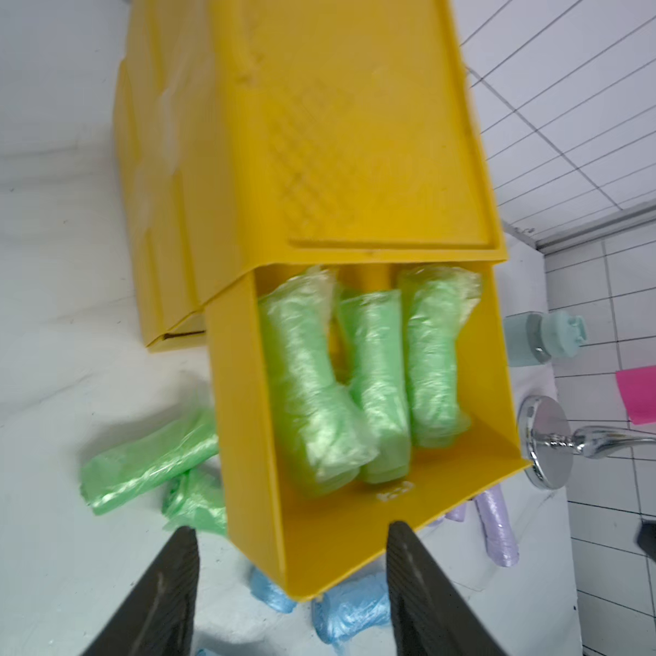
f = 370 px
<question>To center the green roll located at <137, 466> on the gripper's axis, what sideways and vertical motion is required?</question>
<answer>The alignment correction needed for the green roll located at <137, 466> in the tool frame is 11.0 centimetres left and 12.4 centimetres down.</answer>
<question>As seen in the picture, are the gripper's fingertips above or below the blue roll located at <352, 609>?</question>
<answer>In the picture, the gripper's fingertips are above the blue roll located at <352, 609>.</answer>
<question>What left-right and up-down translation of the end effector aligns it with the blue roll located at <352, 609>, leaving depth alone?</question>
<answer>Shift it 6.6 centimetres right and 29.5 centimetres down.</answer>
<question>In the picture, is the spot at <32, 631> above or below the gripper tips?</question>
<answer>In the picture, the spot at <32, 631> is below the gripper tips.</answer>
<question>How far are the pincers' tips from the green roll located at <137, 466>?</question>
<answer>The green roll located at <137, 466> is 21.8 centimetres away.</answer>
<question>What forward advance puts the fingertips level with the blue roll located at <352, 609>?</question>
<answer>Still 13.9 centimetres.</answer>
